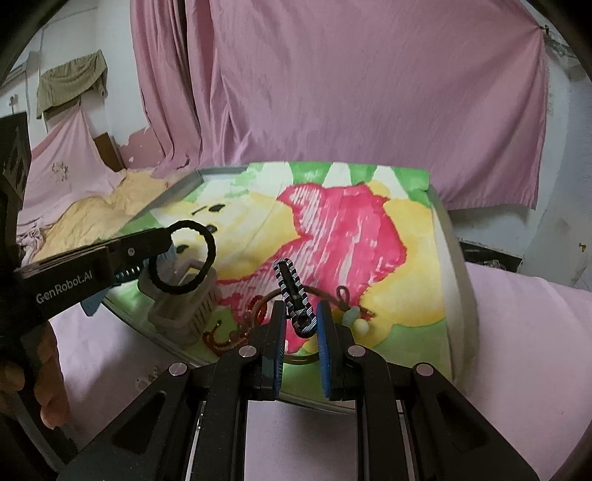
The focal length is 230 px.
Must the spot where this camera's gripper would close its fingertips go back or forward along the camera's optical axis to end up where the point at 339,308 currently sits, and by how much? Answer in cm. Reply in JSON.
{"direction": "forward", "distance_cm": 2.8}

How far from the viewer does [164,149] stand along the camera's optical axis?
1.43 metres

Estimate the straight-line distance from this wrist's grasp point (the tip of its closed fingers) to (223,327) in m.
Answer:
0.07

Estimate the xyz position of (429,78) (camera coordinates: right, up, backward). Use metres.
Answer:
(0.464, 0.600, -0.528)

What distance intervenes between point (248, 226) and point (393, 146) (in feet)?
2.42

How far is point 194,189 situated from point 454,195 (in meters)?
0.88

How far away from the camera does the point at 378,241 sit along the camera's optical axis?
0.21 metres

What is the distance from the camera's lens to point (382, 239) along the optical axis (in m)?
0.21

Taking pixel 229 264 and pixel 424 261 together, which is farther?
pixel 229 264

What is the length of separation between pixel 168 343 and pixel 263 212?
0.599 ft

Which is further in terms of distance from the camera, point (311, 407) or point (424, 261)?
point (424, 261)

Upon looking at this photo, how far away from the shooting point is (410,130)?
2.221 feet

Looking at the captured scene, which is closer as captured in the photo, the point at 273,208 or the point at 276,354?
the point at 276,354

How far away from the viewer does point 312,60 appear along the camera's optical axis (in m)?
0.62

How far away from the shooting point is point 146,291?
13.7 centimetres

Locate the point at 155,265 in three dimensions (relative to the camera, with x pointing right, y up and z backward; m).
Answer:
(-0.101, -0.012, -0.139)

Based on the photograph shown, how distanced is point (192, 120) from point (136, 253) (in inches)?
53.64

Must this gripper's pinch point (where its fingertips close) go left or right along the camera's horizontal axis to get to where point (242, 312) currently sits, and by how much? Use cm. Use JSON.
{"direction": "left", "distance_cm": 4.3}

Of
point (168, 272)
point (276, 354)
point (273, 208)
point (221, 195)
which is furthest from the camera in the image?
point (221, 195)

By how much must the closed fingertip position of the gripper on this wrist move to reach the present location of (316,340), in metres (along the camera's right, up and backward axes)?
(0.011, -0.024, -0.012)

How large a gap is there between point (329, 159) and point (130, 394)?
2.960 feet

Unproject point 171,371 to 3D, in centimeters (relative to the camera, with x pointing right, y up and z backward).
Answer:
(-4.3, -4.1, -6.0)

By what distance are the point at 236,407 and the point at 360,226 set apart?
207 millimetres

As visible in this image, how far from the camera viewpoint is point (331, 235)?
0.22 m

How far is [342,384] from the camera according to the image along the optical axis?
0.07 metres

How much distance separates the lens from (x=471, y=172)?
2.087ft

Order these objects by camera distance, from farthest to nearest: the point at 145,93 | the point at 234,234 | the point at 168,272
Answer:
the point at 145,93 > the point at 234,234 > the point at 168,272
